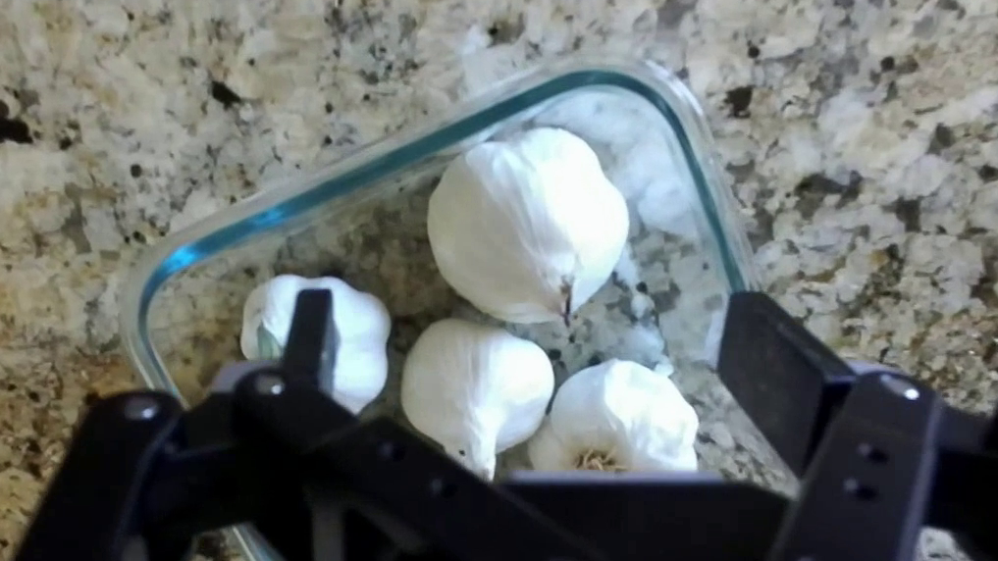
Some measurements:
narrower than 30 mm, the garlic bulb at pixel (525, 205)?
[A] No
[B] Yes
[A]
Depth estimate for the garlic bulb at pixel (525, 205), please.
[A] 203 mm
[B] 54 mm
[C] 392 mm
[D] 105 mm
[A]
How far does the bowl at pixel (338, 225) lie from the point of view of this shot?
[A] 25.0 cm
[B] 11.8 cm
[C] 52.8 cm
[A]
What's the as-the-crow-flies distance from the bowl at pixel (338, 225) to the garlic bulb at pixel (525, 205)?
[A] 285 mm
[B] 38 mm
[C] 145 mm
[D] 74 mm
[D]
